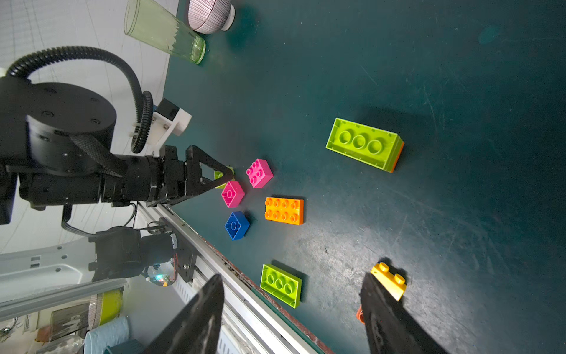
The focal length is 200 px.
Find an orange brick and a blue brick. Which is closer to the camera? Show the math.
Orange brick: pixel (284, 210), depth ~ 28.4 cm
Blue brick: pixel (236, 225), depth ~ 33.1 cm
Compare the depths: 28.4 < 33.1
Answer: orange brick
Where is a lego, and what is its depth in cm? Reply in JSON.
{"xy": [372, 145], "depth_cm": 19.5}
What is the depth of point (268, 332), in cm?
28.9
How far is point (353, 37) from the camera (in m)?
0.257
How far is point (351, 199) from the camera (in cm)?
23.8
